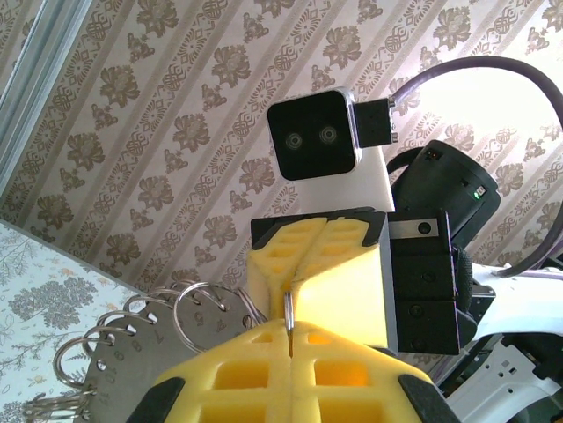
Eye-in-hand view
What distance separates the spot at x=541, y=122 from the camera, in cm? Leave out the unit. 65.1
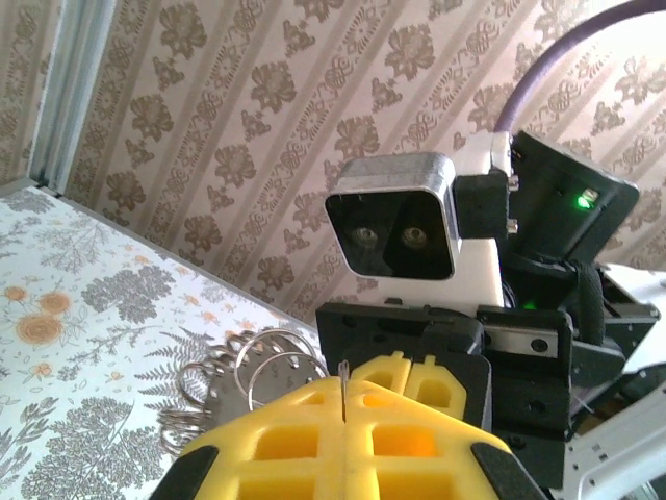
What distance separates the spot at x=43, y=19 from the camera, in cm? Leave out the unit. 50.2
